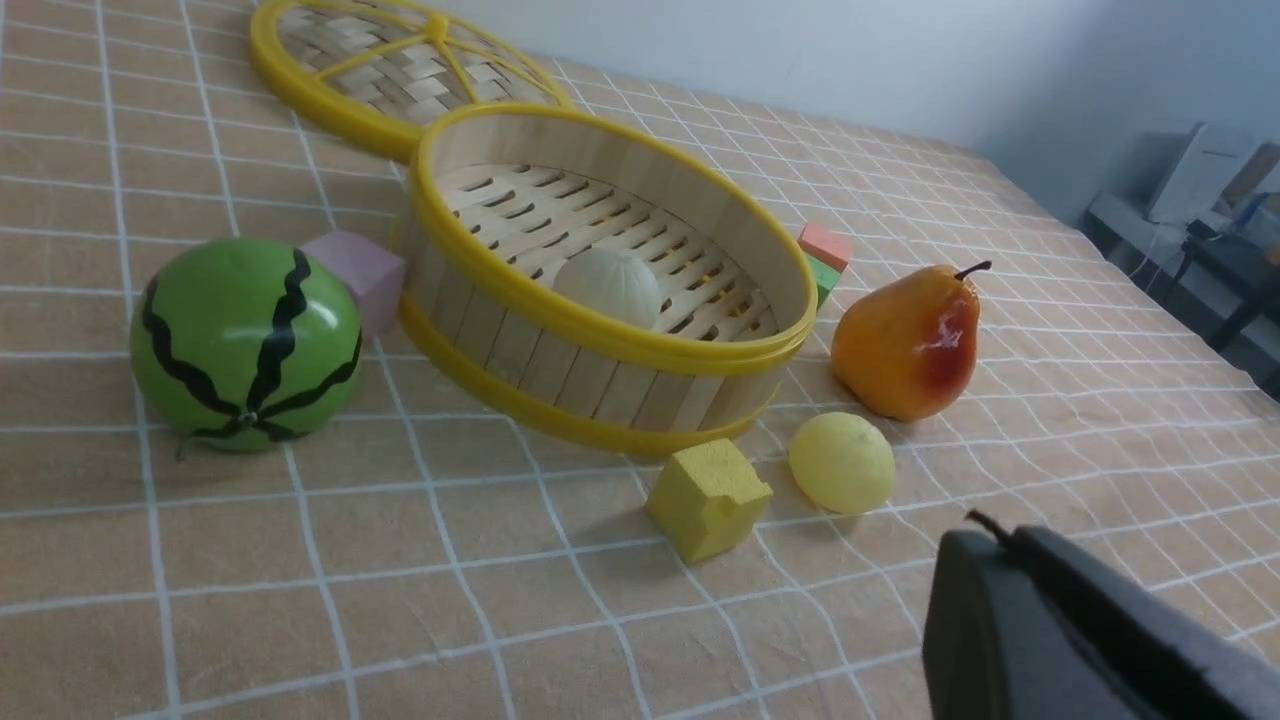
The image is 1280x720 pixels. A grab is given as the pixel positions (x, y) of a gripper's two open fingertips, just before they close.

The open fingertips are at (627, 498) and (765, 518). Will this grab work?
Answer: Yes

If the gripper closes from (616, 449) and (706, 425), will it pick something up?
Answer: No

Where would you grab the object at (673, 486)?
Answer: [[617, 471], [782, 552]]

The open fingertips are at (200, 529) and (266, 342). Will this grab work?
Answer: No

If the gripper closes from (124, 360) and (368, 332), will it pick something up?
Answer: Yes

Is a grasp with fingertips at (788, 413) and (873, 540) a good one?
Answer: No

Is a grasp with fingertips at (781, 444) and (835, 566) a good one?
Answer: No

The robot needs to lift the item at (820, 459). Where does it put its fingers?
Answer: [[786, 490], [898, 494]]

